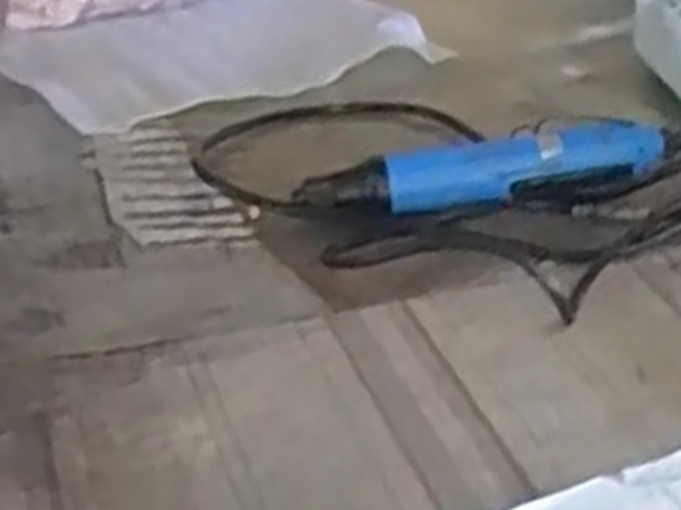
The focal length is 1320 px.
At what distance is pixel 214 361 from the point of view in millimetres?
622

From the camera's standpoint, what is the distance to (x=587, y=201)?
734mm

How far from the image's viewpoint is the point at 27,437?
1.848 ft

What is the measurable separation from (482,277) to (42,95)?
36.4 cm

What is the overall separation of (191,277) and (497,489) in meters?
0.22

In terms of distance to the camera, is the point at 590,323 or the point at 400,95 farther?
the point at 400,95

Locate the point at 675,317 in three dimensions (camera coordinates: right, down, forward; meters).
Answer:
(0.166, 0.031, 0.646)

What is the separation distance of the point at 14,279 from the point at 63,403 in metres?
0.12

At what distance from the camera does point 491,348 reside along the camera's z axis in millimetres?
629

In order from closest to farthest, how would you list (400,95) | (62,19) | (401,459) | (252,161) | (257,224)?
(401,459), (257,224), (252,161), (400,95), (62,19)

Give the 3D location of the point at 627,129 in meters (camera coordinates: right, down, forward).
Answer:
(0.166, -0.072, 0.749)

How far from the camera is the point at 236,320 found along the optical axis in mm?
651

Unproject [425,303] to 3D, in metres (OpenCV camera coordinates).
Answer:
(0.043, 0.025, 0.669)

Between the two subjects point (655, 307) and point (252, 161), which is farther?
point (252, 161)

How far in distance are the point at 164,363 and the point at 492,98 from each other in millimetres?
402

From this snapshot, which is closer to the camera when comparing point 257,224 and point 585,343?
point 585,343

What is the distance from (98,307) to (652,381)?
0.886ft

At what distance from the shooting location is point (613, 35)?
0.99 m

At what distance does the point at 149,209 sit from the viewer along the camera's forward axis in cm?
76.0

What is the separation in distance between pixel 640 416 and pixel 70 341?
26.6cm

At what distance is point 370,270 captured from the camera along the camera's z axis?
0.69 metres

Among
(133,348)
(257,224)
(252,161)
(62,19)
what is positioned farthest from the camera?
(62,19)

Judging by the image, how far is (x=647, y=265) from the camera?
68.4cm
